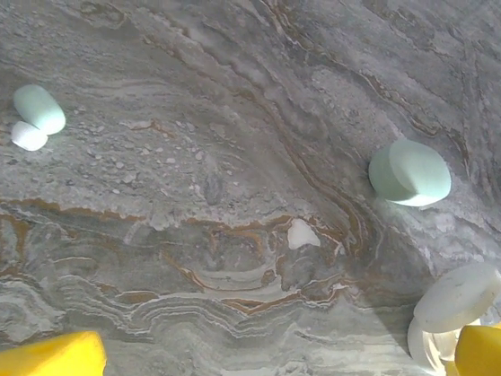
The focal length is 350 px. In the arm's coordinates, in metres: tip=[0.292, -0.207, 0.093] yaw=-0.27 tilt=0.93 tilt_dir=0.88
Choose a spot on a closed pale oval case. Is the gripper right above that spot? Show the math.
Closed pale oval case: pixel (410, 172)
Where the gripper would land: (193, 350)
Offset right in the picture ≈ 0.124 m
Offset up in the picture ≈ 0.108 m
Picture right, in the arm's axes = (cos(yaw), sin(yaw)) = (cos(-0.27), sin(-0.27)) = (0.964, -0.267)
Picture up, in the arm's axes = (-sin(yaw), cos(yaw)) = (0.267, 0.964)
Move = offset right × picture right + offset up × picture up = 0.124 × (0.964, -0.267) + 0.108 × (0.267, 0.964) = (0.148, 0.071) m
New position = tip + move = (0.292, -0.207) + (0.148, 0.071) = (0.440, -0.136) m
Length of the move = √(0.148² + 0.071²) = 0.164 m
Lined up (within 0.02 m)? 0.164 ≥ 0.02, so no
